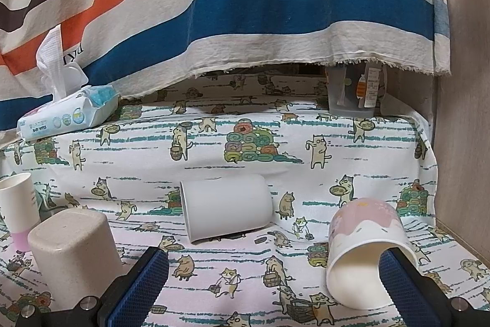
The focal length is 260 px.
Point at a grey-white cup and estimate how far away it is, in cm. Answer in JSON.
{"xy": [227, 206], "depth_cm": 30.2}
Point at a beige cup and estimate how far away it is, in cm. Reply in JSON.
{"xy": [73, 256], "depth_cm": 12.4}
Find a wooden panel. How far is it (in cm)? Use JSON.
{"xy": [486, 144], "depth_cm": 25.0}
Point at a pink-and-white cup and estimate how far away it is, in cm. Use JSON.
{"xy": [366, 252], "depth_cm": 24.0}
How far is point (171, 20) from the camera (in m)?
0.318
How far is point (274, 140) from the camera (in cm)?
35.4
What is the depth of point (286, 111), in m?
0.412
